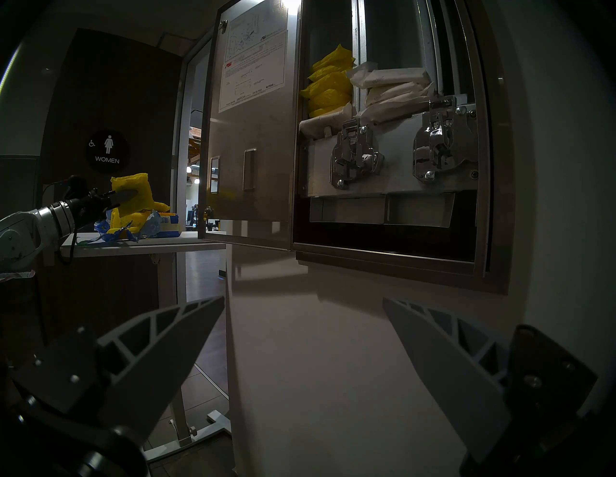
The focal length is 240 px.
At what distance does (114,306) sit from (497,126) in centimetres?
199.9

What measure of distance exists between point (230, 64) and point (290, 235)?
46.4 centimetres

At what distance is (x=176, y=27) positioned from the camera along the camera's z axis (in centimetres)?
130.9

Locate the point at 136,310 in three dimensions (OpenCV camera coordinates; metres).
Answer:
(-1.184, 0.527, 1.516)

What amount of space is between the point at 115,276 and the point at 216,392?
1.006 m

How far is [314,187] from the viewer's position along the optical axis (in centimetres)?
39.1

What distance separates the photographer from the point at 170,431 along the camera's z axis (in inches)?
38.57

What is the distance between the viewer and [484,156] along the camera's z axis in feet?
0.702

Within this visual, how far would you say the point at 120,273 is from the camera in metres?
1.429

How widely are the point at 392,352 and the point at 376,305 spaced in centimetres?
7.5

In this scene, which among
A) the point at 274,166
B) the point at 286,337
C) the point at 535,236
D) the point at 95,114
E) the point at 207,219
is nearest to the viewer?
the point at 535,236

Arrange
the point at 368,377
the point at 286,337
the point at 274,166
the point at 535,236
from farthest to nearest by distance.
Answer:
the point at 286,337 > the point at 274,166 > the point at 368,377 > the point at 535,236

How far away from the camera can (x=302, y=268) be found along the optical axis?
18.22 inches

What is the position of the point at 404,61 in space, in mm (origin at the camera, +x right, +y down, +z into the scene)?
(143, -249, 296)

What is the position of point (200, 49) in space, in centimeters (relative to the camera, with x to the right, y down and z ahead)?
(-78.5, -142.2, 154.8)

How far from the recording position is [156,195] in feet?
5.350

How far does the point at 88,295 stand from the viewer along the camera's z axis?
1275 mm

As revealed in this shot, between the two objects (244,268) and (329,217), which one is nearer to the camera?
(329,217)

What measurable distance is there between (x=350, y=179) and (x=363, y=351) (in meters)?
0.277

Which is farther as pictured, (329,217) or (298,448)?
(298,448)

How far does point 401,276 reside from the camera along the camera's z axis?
0.325 m

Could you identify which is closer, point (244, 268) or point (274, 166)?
point (274, 166)

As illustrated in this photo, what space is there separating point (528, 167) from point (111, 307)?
2014 millimetres
